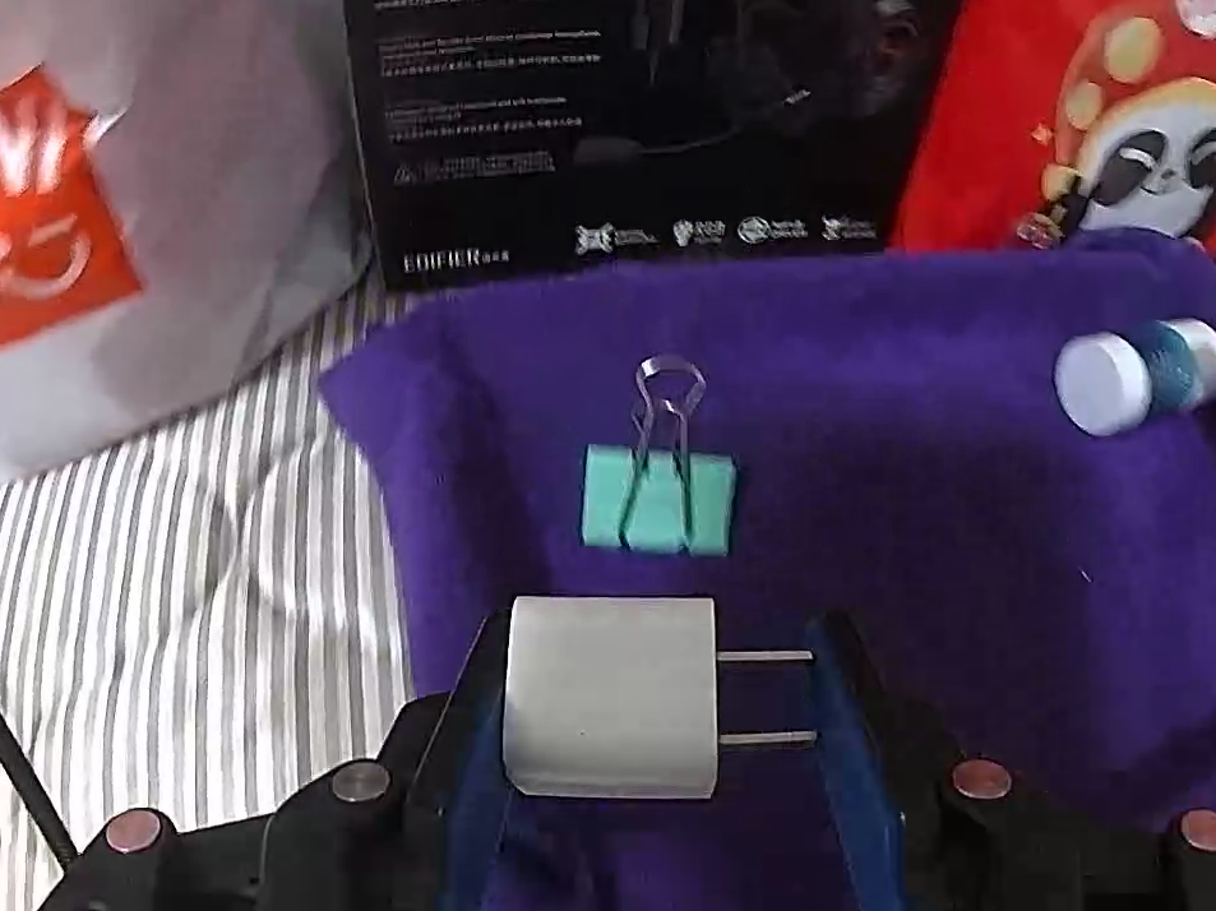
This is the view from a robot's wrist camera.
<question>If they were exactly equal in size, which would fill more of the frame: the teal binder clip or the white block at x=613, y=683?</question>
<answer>the white block</answer>
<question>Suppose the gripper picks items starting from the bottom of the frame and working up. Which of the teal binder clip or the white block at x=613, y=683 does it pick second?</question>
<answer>the teal binder clip</answer>
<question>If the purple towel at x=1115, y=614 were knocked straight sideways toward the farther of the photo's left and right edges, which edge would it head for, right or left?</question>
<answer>left</answer>
